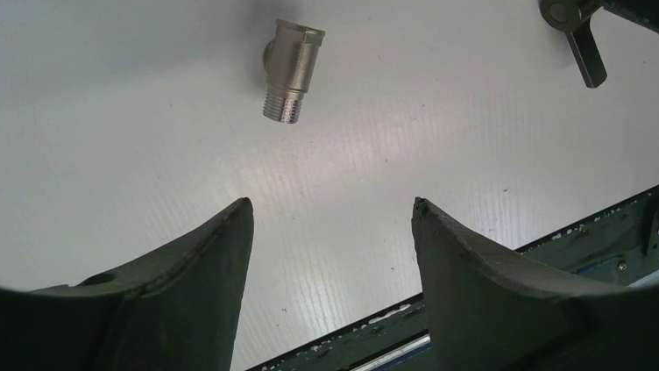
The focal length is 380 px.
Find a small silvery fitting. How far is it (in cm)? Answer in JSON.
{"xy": [289, 55], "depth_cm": 18.8}
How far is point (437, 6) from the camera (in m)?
0.234
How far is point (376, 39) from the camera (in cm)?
23.0
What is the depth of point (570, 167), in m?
0.327
